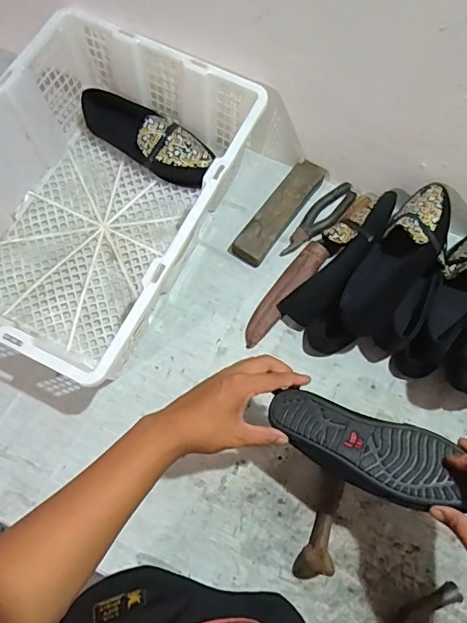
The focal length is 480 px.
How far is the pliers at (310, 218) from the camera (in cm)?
79.0
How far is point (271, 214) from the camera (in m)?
0.763
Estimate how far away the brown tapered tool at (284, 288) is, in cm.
74.9
